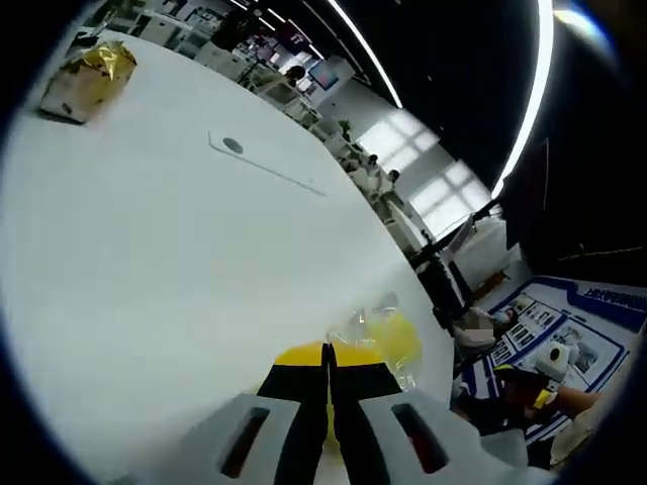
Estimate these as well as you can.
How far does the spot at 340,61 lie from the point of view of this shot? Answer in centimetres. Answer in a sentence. The camera sees the spot at 340,61 at a depth of 463.9 centimetres.
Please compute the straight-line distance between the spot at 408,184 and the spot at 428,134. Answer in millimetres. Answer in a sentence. The vector from the spot at 408,184 to the spot at 428,134 has a length of 1450 millimetres.
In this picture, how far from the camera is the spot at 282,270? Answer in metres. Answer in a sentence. The spot at 282,270 lies at roughly 0.220 metres from the camera.
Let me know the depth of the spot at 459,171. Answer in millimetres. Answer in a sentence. The camera is separated from the spot at 459,171 by 4144 millimetres.
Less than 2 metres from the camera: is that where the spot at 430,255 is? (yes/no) Yes
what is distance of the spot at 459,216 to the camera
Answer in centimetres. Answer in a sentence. Looking through the camera, the spot at 459,216 is about 420.3 centimetres away.
